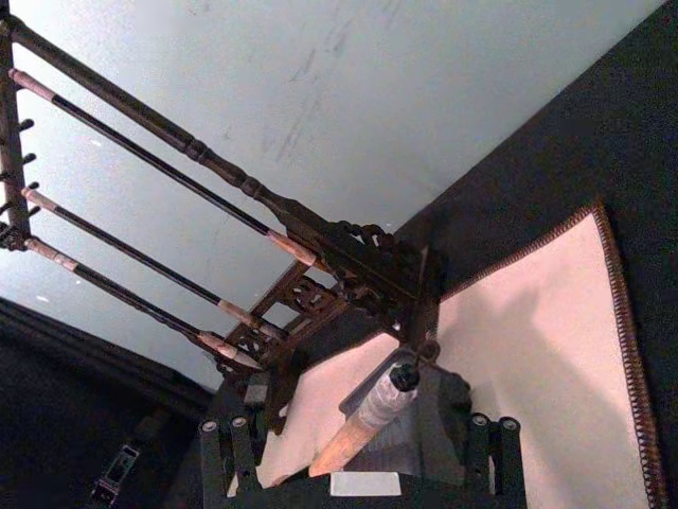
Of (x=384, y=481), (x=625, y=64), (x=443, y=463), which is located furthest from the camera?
(x=625, y=64)

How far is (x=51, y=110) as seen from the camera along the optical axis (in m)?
0.503

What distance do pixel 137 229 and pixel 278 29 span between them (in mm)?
414

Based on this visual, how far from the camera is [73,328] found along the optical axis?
1.032 metres

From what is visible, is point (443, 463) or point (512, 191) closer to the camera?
point (443, 463)

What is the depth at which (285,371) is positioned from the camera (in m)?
0.497

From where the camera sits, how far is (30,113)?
1.704 feet

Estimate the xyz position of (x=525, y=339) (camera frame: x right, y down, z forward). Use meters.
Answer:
(0.099, 0.044, 0.217)

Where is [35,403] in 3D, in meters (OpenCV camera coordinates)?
(-0.683, 0.337, 0.938)

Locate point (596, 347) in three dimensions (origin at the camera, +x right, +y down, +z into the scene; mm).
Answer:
(113, 40, 179)

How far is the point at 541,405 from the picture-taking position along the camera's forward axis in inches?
7.39

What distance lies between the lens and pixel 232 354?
44.3 centimetres

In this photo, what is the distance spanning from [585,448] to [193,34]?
423mm

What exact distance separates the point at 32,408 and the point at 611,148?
1.164m

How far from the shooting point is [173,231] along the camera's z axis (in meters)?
0.621

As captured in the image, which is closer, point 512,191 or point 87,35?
point 512,191

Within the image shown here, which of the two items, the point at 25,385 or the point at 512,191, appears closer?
the point at 512,191

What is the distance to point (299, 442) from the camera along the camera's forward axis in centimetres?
40.9

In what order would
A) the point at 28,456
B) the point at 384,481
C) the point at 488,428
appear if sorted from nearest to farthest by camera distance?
the point at 384,481 < the point at 488,428 < the point at 28,456

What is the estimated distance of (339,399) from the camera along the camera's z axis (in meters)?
0.380

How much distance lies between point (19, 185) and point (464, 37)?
388 millimetres

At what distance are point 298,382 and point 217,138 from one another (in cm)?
29.9

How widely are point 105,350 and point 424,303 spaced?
3.260 feet
